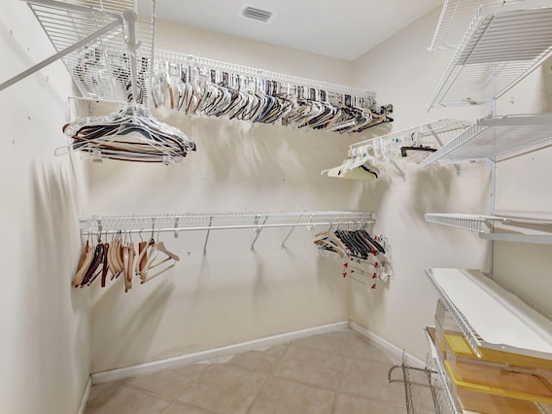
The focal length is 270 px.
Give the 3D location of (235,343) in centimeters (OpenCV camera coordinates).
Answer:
(-36, 121, 234)

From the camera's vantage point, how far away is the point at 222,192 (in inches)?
89.4

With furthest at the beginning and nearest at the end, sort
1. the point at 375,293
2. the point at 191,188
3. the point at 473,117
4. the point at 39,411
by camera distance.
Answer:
the point at 375,293 → the point at 191,188 → the point at 473,117 → the point at 39,411

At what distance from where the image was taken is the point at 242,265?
2379 mm

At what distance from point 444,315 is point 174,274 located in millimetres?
1839

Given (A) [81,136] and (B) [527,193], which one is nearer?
(A) [81,136]

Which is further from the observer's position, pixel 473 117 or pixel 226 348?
pixel 226 348

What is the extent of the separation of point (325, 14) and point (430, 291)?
7.46 feet

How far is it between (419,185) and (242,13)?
6.29 ft

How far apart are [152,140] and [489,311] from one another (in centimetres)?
153

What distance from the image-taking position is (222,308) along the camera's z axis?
2.30 m

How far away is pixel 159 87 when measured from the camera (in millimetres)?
1721

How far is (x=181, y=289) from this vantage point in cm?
215

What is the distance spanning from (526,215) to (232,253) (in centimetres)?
190

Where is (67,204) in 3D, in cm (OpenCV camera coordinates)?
(-110, -1, 135)

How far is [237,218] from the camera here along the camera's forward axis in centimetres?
230

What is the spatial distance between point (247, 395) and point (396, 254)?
163cm

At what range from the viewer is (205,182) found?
2.21 meters

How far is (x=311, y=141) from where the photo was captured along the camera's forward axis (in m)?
2.63

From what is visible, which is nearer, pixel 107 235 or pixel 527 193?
pixel 527 193

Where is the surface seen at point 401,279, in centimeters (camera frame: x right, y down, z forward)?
(106, 62, 231)

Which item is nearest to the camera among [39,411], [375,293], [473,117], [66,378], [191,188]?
[39,411]

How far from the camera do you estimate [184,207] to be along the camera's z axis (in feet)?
7.04
